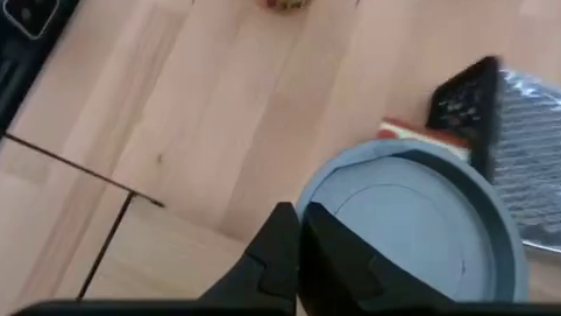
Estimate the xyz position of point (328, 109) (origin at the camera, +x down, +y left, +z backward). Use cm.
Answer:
(-4.2, -4.1, -32.6)

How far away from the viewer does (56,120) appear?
0.301m

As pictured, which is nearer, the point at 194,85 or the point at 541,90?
the point at 541,90

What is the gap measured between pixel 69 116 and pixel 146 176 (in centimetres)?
8.3

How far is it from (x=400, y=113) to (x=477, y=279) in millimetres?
239

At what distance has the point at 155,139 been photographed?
0.306 m

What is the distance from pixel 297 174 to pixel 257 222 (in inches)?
1.98

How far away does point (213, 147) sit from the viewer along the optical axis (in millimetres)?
310

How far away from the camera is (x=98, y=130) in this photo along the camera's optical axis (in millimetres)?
303

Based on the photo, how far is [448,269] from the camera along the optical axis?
11.0 centimetres

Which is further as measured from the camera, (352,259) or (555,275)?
(555,275)

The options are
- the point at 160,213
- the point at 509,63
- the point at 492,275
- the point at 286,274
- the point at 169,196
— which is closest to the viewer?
the point at 286,274

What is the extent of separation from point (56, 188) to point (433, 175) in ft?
0.937

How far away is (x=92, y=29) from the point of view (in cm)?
31.9

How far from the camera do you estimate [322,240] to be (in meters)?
0.076

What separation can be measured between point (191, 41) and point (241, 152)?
10.8cm

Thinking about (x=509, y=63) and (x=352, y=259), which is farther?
(x=509, y=63)

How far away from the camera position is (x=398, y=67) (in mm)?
340

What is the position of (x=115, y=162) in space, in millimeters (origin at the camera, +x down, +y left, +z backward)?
(4, 134, -299)

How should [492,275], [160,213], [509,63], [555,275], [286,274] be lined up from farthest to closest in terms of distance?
1. [509,63]
2. [555,275]
3. [160,213]
4. [492,275]
5. [286,274]

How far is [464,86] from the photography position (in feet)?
0.925

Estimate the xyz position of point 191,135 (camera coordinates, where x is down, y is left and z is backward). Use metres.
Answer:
(-0.018, 0.074, -0.310)

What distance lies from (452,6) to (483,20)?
3.2cm
